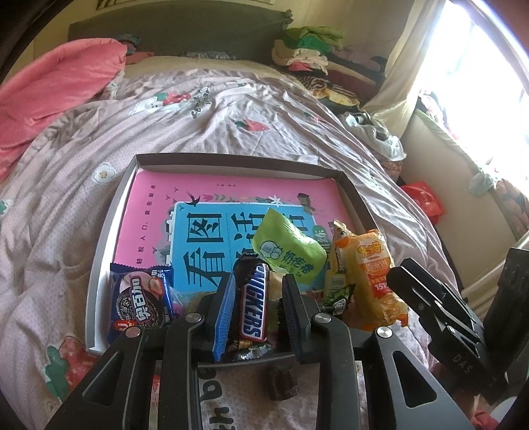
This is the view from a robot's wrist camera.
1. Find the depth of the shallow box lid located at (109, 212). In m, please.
0.159 m
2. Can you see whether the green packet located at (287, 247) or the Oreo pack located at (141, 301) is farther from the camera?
The green packet
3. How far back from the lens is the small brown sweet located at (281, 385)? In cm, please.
12.4 cm
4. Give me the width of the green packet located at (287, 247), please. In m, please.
0.040 m
